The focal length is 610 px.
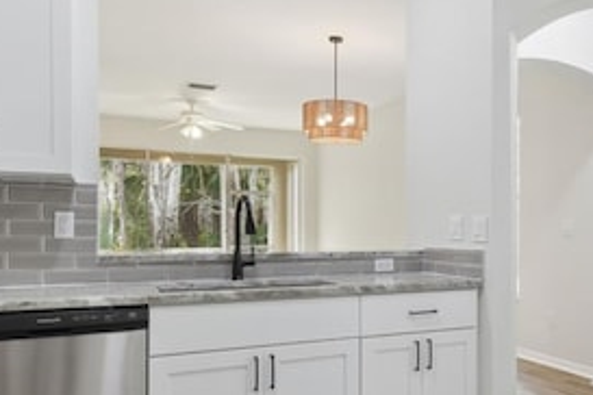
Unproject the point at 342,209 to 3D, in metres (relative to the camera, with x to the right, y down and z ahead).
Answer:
(0.73, 0.19, 9.02)

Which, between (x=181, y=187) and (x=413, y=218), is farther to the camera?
(x=181, y=187)

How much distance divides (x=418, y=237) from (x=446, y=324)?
80cm

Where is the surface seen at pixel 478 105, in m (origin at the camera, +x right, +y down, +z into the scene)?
(0.92, -0.46, 2.97)

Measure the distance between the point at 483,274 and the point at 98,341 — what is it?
1.71 metres

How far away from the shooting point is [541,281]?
4.95m

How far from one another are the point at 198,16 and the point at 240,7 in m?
0.42

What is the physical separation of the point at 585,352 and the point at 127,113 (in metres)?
6.83

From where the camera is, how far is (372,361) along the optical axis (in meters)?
2.76

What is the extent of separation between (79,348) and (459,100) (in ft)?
6.81

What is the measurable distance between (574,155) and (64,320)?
380cm

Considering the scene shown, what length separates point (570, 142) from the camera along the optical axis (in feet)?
15.2

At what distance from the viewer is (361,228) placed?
8.49 meters

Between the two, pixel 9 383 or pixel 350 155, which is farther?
pixel 350 155

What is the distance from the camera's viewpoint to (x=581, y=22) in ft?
13.0

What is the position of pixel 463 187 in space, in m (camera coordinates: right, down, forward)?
(0.88, -0.05, 3.09)

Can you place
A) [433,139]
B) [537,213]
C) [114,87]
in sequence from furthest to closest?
[114,87]
[537,213]
[433,139]

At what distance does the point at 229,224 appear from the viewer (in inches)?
358

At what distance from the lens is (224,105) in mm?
8467

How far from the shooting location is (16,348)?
2.37 meters

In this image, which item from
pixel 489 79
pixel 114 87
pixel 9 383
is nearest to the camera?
pixel 9 383

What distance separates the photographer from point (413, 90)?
3673 mm

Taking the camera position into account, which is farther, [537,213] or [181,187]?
[181,187]
